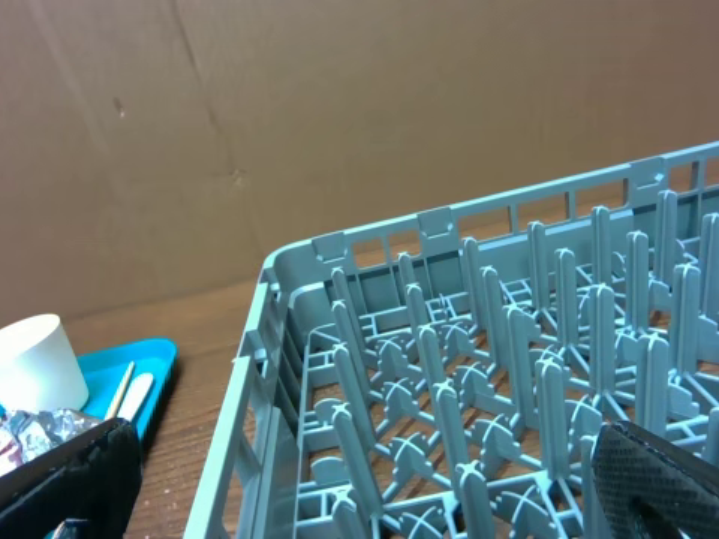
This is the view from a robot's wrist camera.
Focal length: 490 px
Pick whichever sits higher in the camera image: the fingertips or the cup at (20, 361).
In the camera image, the cup at (20, 361) appears higher than the fingertips.
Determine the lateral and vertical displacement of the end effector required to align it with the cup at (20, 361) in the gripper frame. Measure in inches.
In gripper coordinates, pointing the fingers straight at the cup at (20, 361) calls for a shift of 11.1 inches to the left and 6.2 inches down.
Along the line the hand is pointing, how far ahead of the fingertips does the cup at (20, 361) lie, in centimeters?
Along the gripper's pointing direction, the cup at (20, 361) lies ahead of the fingertips by 24.7 centimeters.
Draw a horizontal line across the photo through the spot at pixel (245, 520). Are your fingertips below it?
No.
